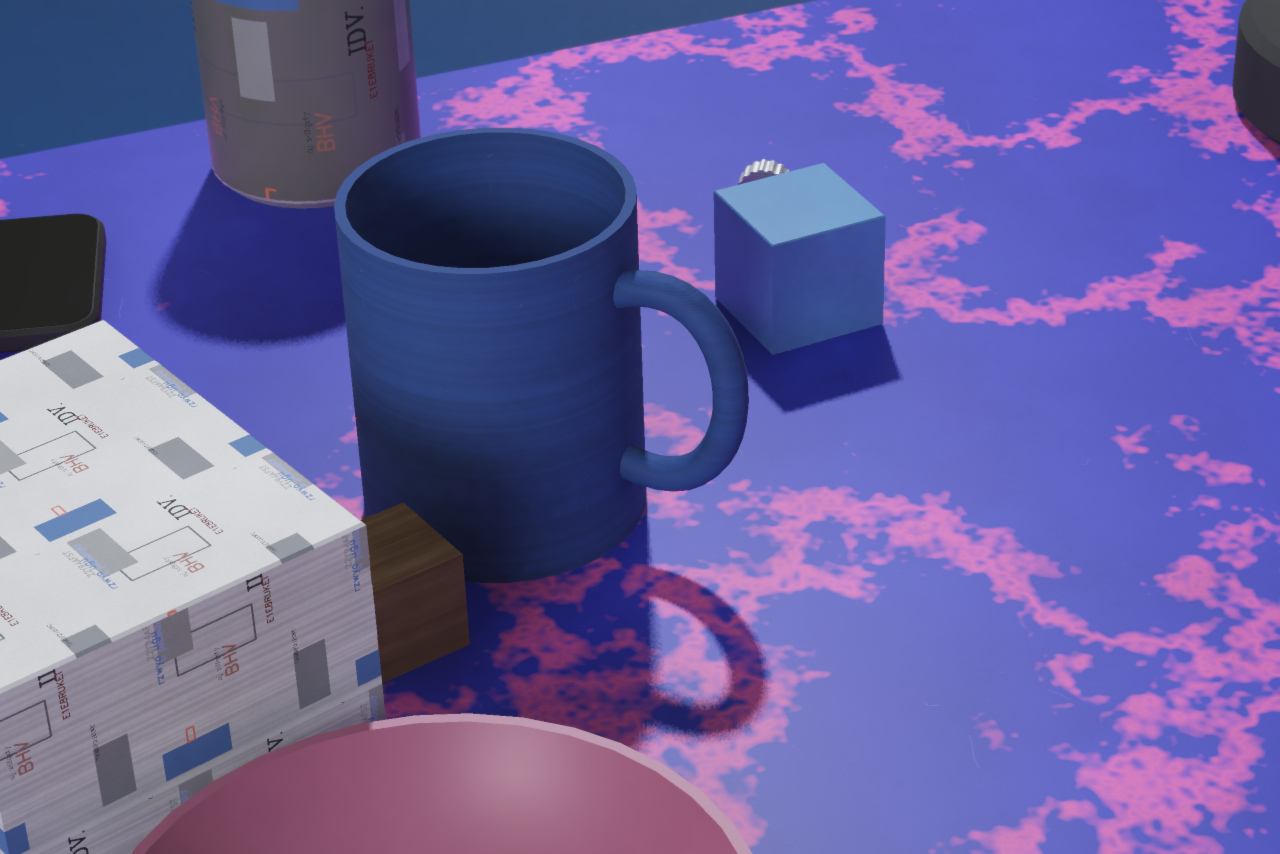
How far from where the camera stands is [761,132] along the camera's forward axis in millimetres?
1002

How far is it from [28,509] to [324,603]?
0.248ft

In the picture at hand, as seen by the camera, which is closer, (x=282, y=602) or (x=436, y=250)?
(x=282, y=602)

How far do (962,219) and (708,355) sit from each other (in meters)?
0.224

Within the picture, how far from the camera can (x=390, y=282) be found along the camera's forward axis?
2.417 ft

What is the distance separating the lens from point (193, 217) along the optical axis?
37.87 inches

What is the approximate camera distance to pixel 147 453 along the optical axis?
695 mm

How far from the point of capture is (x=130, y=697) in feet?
2.109

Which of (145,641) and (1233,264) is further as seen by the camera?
(1233,264)

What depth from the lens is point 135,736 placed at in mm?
649

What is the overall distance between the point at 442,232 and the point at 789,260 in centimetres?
11.6

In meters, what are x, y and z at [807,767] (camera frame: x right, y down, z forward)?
(0.043, 0.087, 0.712)

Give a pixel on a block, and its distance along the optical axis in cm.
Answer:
[799,258], 86.2 cm

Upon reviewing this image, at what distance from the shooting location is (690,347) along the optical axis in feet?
2.895

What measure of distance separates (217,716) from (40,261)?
303 millimetres

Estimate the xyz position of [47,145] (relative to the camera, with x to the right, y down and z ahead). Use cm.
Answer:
(-57.4, -27.3, 271.3)

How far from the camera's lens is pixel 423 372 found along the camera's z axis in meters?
0.747

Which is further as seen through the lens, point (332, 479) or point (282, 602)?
point (332, 479)
